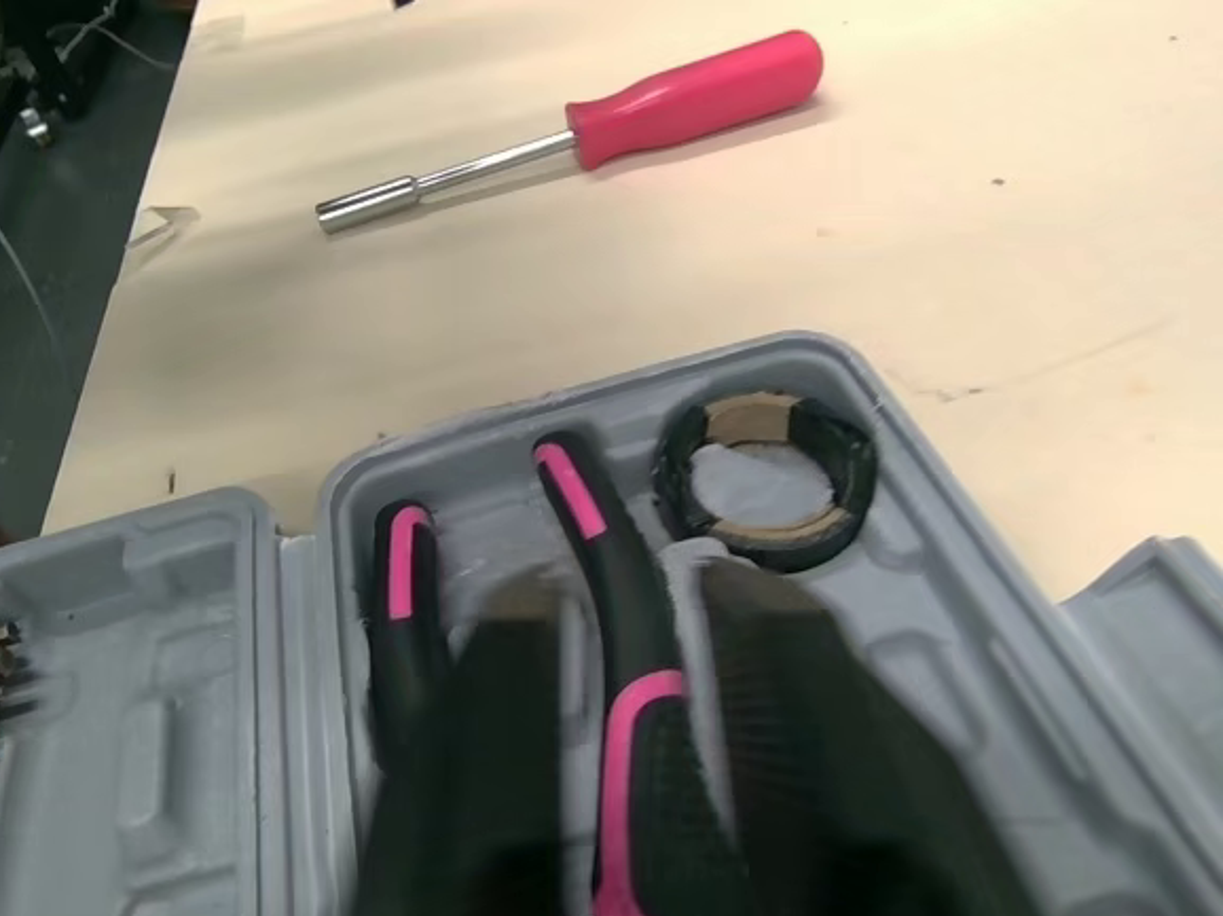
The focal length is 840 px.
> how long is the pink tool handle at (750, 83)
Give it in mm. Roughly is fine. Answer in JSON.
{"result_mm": 85}
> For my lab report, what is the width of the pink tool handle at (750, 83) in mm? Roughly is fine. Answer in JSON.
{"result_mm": 22}
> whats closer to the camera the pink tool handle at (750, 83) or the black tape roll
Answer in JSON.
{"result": "black tape roll"}
